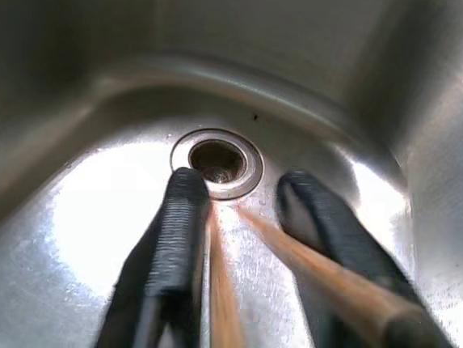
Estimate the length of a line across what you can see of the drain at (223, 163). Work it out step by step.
Real span ≈ 10.1 cm
Opposite edges: (185, 136), (255, 187)
Span in pixels = √((255 − 185)² + (187 − 136)²) = 87 px
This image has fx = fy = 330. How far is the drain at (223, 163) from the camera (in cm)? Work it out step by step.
Depth = focal length × real span ÷ span in pixels = 330 × 10.1 ÷ 87 = 38.3 cm
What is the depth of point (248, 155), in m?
0.38
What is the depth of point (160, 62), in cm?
41.8
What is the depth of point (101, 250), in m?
0.28
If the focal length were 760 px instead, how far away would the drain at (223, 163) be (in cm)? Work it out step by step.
Depth = focal length × real span ÷ span in pixels = 760 × 10.1 ÷ 87 = 88.2 cm
